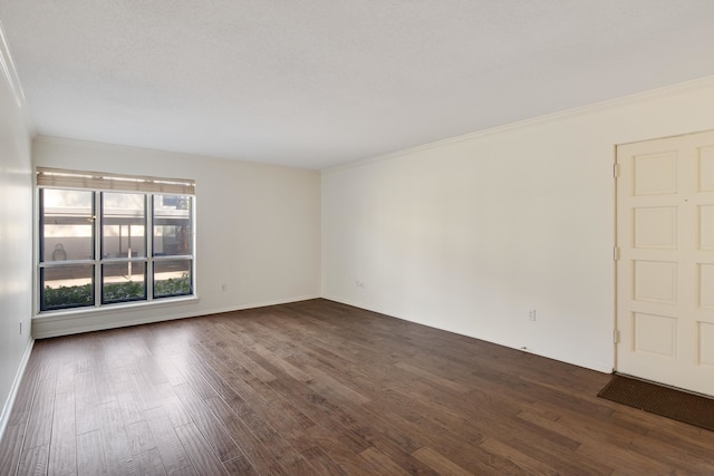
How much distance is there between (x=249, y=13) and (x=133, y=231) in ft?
13.9

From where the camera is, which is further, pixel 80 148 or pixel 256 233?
pixel 256 233

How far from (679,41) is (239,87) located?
305 centimetres

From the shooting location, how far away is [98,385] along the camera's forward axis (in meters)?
2.96

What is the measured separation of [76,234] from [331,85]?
4101 millimetres

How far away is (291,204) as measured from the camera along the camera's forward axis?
20.7 ft

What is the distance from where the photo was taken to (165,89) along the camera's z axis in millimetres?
2846

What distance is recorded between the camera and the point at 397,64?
94.6 inches

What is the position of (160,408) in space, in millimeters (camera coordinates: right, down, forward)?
(-1474, 1277, 2564)

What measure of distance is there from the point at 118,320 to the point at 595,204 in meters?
5.90

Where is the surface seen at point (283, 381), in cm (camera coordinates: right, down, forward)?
(-64, 127, 302)

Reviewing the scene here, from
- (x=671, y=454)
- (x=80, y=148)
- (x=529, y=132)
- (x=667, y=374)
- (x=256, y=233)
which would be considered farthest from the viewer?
(x=256, y=233)

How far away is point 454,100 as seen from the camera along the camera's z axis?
10.2ft

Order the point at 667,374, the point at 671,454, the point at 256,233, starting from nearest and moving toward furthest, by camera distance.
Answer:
the point at 671,454 → the point at 667,374 → the point at 256,233

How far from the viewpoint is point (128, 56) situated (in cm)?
231

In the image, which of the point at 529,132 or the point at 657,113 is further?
the point at 529,132

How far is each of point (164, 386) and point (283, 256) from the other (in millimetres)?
3448

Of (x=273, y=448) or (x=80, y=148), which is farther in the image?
(x=80, y=148)

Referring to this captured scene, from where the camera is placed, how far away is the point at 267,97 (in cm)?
301

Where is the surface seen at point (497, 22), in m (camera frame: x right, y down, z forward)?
(0.79, -1.22, 1.94)

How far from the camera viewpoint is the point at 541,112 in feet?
11.1

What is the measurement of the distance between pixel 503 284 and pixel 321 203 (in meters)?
3.85

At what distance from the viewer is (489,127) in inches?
154
